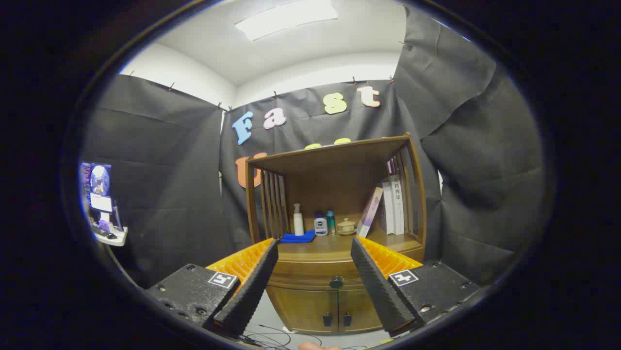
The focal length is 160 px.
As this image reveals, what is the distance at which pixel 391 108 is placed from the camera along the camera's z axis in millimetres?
1185

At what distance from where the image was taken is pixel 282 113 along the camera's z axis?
1.342 metres

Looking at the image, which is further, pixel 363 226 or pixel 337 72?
pixel 337 72

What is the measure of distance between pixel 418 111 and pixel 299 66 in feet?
6.538

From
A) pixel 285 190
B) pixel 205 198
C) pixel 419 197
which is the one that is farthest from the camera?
pixel 205 198

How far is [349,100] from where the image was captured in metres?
1.297

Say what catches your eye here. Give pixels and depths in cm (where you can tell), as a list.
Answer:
- lidded pot (346, 227): 65.9 cm
- drawer (315, 277): 38.1 cm
- white pump bottle (298, 219): 73.6 cm
- countertop (335, 243): 57.5 cm
- monitor (100, 195)

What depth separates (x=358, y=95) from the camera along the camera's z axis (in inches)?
51.08

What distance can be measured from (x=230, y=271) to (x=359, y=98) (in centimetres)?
160.8

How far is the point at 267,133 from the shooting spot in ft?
4.272

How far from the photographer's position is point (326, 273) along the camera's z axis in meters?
0.377

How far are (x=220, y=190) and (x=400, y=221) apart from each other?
4.213 ft

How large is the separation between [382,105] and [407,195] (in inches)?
45.55

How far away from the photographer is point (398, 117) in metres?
1.183

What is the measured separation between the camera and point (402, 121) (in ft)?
3.765

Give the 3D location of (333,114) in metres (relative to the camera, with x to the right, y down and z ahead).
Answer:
(0.162, -0.633, 1.283)

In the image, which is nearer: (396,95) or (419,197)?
(419,197)

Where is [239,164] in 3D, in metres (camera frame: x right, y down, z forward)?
(-0.634, -0.122, 1.213)
